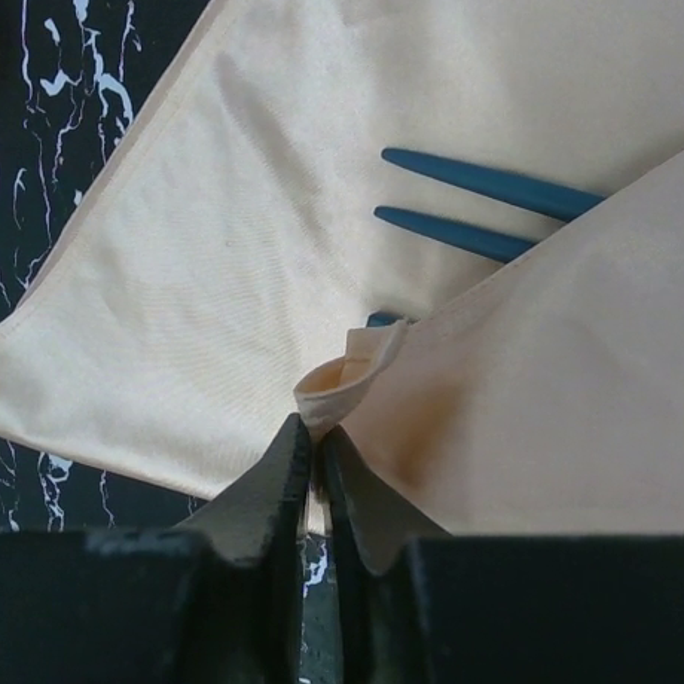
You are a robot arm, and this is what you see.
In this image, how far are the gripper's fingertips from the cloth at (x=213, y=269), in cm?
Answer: 9.9 centimeters
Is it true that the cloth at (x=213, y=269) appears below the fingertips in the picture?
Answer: no
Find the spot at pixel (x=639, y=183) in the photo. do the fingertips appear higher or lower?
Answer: lower
